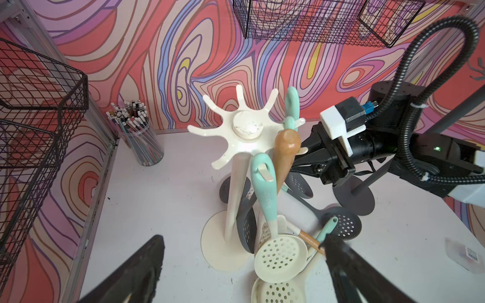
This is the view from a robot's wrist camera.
fingertip line-up move for the teal handle @ [265, 188]: right 1.7 cm, up 0.0 cm
fingers to the teal handle @ [265, 188] forward along the gripper's pointing direction: 4.5 cm
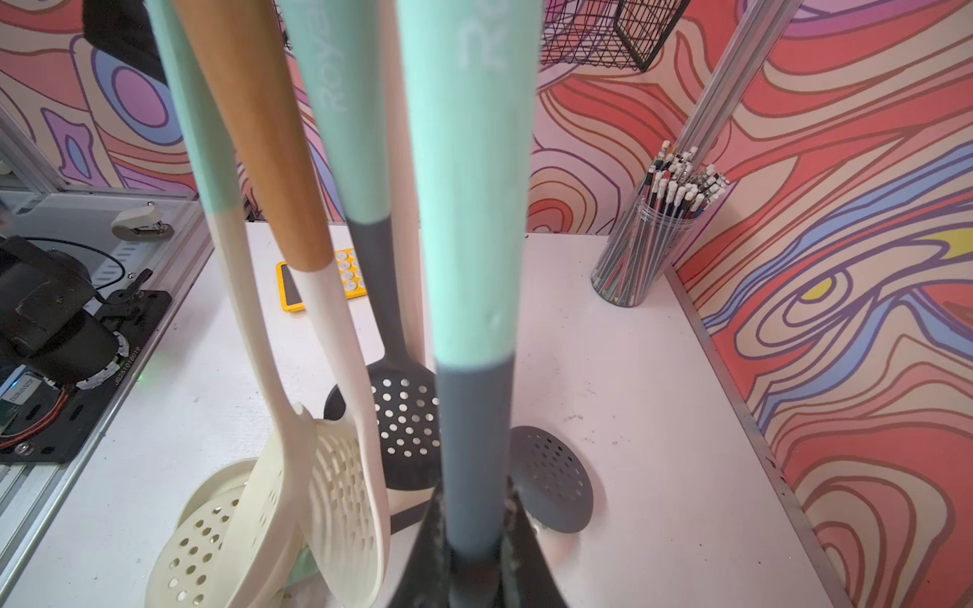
fingertip line-up move for the wood-ended handle @ [224, 58]: left 5.6 cm, up 10.0 cm
fingers to the wood-ended handle @ [224, 58] forward along the gripper's pointing direction: 2.8 cm
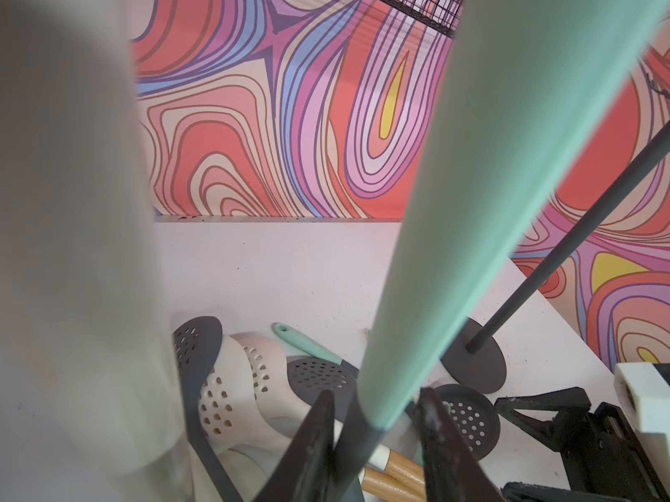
fingertip line-up move for the wooden handle @ [380, 485]: right 0.5 cm, down 22.6 cm
fingers to the wooden handle @ [380, 485] forward along the gripper's pointing direction: 8.2 cm
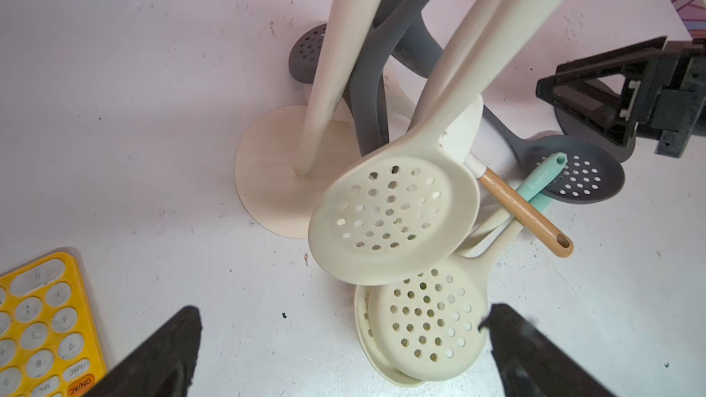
fingertip line-up move for the yellow calculator @ [21, 357]: left 23.4 cm, down 13.2 cm
fingers to the yellow calculator @ [21, 357] forward along the gripper's pointing direction: 6.8 cm
